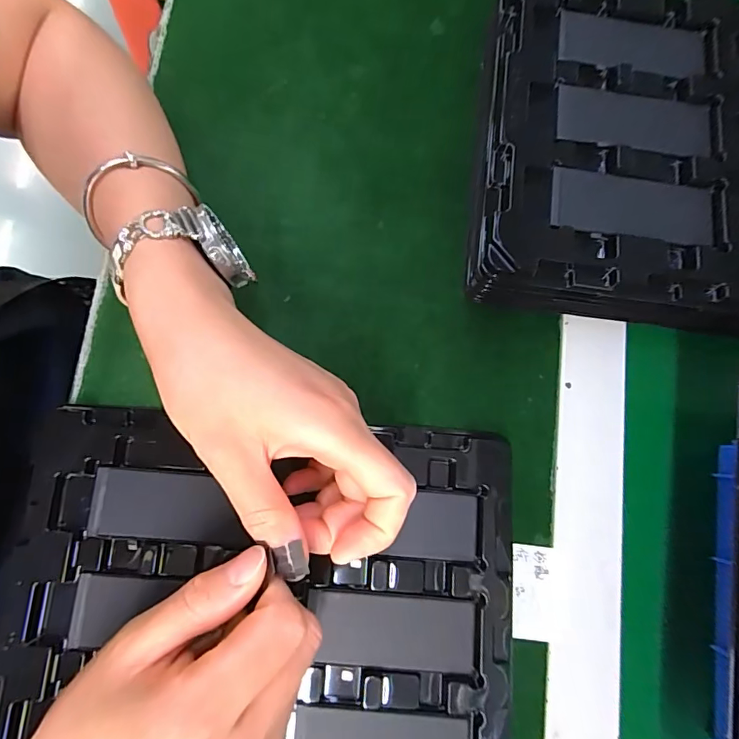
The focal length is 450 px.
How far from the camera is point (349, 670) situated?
9.71 inches

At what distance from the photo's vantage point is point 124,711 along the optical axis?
149 millimetres

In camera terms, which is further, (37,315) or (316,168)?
(37,315)

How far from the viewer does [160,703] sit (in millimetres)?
144

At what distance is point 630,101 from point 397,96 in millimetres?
150

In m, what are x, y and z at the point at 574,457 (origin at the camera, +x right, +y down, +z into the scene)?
(0.125, 0.054, 0.274)

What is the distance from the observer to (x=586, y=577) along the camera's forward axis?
0.261 meters

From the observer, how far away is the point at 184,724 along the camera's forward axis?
14.0 cm

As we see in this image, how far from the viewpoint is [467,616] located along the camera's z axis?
24.9cm

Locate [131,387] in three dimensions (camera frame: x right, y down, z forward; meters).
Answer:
(-0.147, 0.011, 0.279)

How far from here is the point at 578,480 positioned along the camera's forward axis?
27.1 cm

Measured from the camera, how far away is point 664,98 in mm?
276

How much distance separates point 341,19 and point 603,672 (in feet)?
1.522

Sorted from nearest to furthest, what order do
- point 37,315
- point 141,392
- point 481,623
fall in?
point 481,623, point 141,392, point 37,315

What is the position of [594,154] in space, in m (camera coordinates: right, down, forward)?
(0.132, -0.127, 0.265)

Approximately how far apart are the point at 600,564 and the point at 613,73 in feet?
0.976

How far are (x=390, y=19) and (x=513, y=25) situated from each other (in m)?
0.095

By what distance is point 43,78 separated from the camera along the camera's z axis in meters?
0.234

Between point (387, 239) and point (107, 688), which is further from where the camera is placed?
point (387, 239)

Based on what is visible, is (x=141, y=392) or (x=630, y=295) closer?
(x=630, y=295)

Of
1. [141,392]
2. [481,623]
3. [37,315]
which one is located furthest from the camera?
[37,315]

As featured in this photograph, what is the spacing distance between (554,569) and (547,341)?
0.136 metres

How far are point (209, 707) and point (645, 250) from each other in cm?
29.0
